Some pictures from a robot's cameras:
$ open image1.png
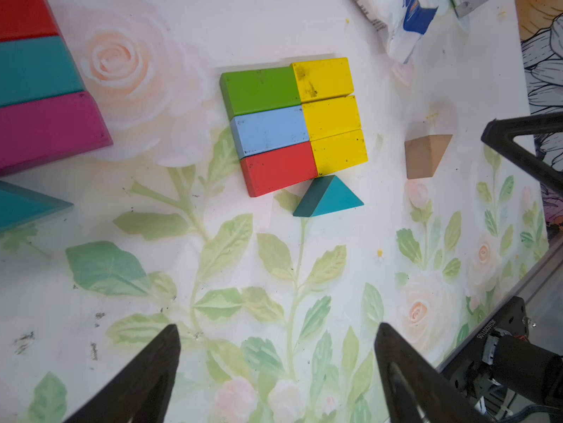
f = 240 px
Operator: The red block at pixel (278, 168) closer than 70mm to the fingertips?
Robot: No
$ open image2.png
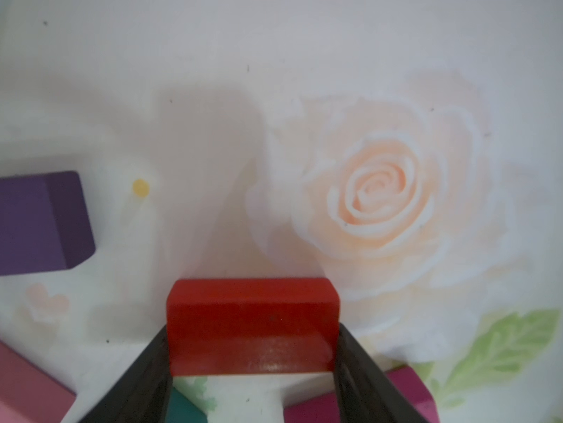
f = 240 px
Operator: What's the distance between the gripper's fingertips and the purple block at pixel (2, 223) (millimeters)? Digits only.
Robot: 94
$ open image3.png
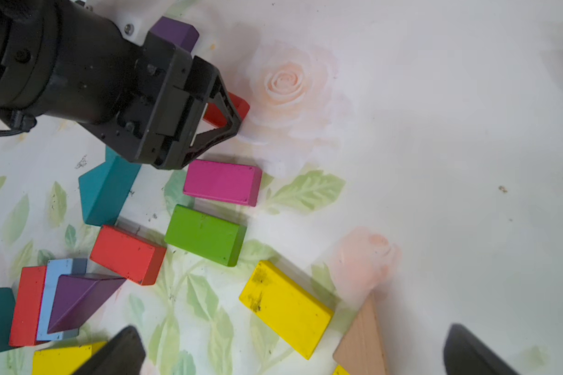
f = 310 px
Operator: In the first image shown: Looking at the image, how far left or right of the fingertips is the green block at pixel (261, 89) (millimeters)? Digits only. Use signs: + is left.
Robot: 15
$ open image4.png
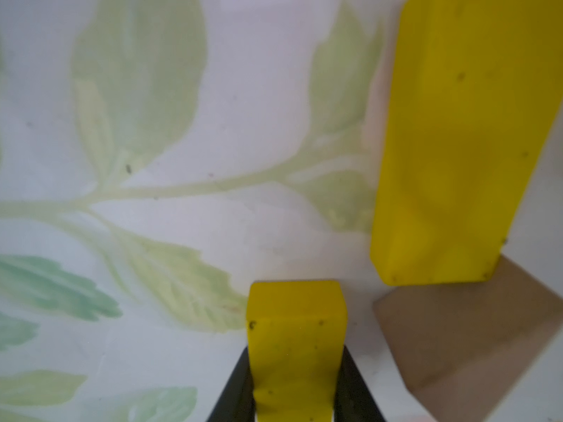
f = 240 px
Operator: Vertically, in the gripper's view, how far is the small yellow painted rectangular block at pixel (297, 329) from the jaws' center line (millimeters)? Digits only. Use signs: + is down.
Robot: -29
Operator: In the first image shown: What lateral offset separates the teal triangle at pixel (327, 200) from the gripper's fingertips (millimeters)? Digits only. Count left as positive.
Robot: -39
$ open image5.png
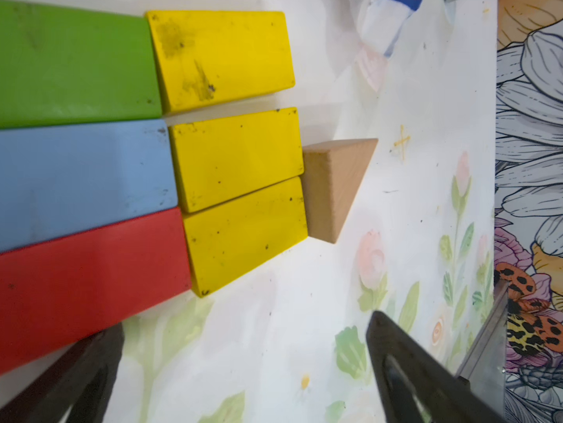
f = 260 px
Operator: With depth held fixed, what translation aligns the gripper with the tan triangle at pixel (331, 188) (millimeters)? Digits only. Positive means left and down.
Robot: [-38, -31]
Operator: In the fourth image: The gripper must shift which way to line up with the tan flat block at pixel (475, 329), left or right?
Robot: right
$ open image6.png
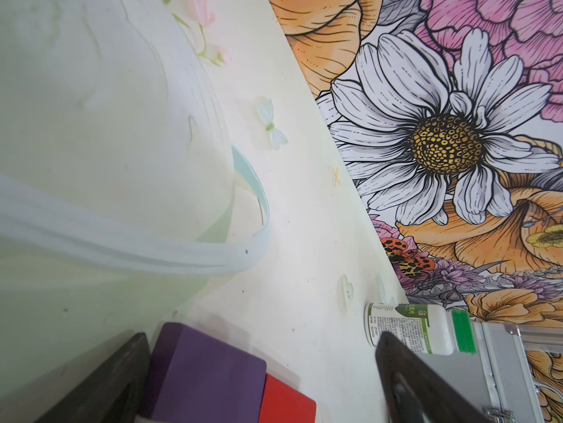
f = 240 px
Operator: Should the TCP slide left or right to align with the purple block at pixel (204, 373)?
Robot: left
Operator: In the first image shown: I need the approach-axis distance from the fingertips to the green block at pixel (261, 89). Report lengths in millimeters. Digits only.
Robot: 143
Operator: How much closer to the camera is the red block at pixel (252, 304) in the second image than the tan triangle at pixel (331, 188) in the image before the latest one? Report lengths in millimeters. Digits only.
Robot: 38
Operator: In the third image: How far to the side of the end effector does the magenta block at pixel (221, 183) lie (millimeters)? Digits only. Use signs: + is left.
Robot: 57
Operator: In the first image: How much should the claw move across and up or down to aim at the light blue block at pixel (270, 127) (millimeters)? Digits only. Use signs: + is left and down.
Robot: [8, -54]
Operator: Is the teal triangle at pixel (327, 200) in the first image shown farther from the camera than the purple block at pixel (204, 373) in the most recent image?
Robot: Yes
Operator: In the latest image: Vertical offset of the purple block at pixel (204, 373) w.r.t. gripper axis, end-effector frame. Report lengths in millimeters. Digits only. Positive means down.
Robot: 13
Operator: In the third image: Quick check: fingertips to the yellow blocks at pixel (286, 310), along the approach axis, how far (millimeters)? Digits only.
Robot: 80
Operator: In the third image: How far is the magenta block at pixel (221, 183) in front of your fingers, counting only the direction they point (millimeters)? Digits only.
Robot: 148
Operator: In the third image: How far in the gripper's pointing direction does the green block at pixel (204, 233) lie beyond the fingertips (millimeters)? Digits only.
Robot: 125
